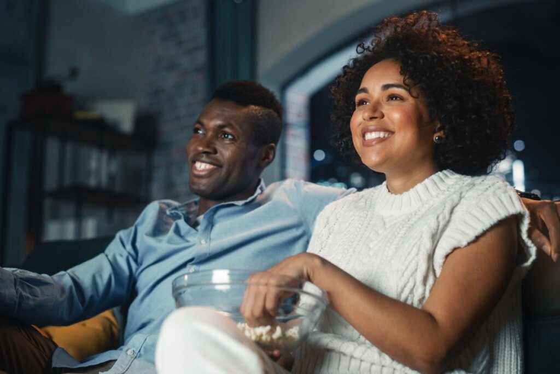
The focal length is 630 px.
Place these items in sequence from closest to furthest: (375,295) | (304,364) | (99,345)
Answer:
(375,295)
(304,364)
(99,345)

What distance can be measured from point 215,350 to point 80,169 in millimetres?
4208

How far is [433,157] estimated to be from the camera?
1.42 metres

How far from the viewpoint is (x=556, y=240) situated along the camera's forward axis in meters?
1.26

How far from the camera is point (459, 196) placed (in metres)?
1.29

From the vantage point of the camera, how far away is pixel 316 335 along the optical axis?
1.28 meters

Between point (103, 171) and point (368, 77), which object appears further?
point (103, 171)

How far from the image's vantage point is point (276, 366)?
1022 mm

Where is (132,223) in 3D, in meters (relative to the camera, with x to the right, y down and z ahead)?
(-1.14, 0.28, 4.84)

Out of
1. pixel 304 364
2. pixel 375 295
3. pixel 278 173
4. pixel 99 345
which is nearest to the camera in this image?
pixel 375 295

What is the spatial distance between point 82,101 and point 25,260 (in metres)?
2.90

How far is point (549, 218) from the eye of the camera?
129 centimetres

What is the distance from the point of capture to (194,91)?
15.5 ft

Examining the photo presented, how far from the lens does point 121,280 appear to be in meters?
1.93

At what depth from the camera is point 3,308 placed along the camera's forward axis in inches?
59.5

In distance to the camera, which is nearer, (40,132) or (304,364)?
(304,364)

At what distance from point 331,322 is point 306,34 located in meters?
3.06

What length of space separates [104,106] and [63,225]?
3.18 ft

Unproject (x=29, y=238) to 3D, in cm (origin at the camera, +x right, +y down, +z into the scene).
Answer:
(-171, 35, 429)

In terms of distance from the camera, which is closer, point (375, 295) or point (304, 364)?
point (375, 295)

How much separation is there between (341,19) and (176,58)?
155cm

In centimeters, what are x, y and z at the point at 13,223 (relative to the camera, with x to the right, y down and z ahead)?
(-186, 25, 438)

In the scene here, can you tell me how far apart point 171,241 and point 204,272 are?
33.5 inches
